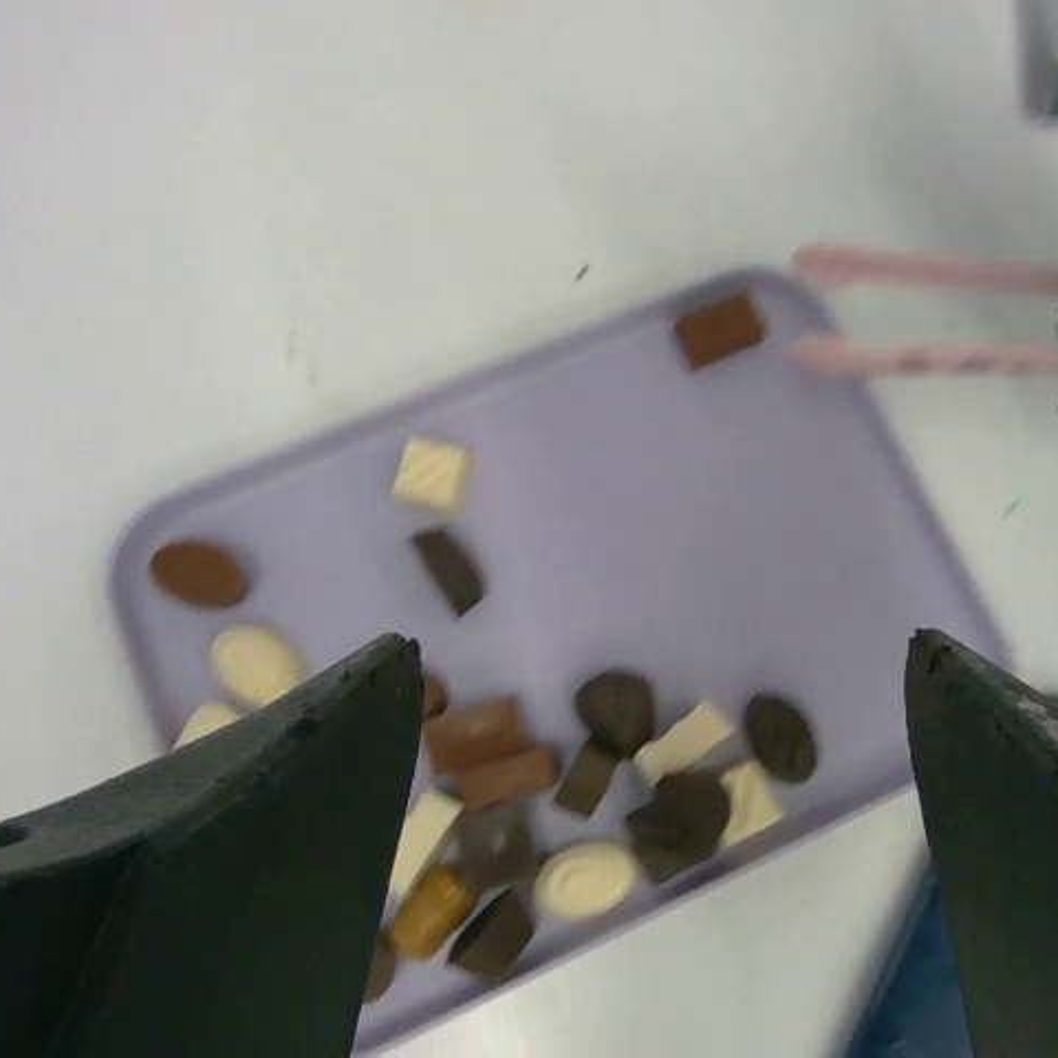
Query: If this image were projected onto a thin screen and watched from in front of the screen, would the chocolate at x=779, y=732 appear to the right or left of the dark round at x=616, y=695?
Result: right
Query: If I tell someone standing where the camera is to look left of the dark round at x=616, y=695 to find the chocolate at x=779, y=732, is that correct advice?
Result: no
